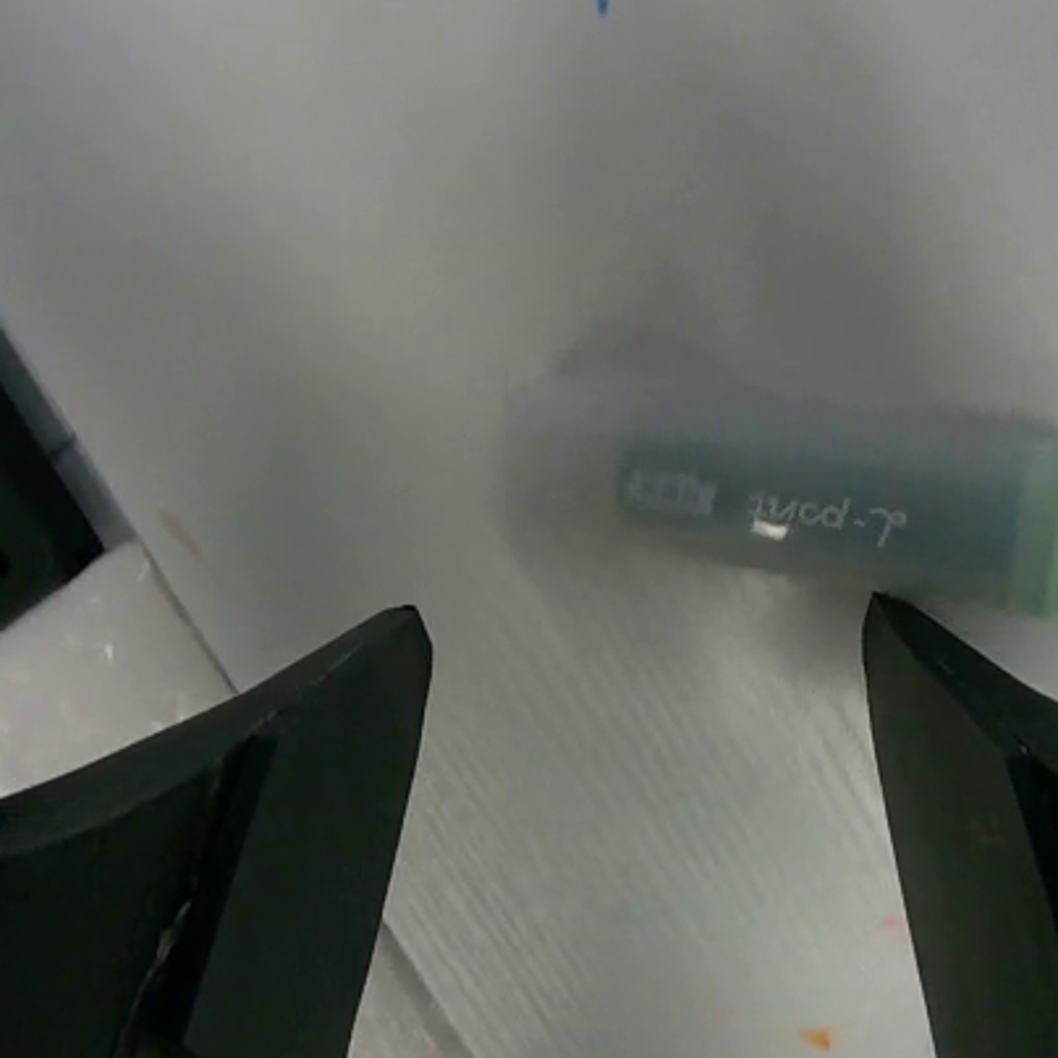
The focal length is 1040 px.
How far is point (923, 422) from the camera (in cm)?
13.9
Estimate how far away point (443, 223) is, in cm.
15.5
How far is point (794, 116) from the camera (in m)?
0.134
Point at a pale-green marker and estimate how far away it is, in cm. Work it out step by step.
Location: (1004, 511)
Opposite edges: (937, 590), (964, 416)
Apparent span = sqrt((964 - 937)^2 + (590 - 416)^2) = 176 px
True span: about 2.4 cm
Distance = focal length * true span / apparent span = 1040 * 2.4 / 176 = 14.2 cm
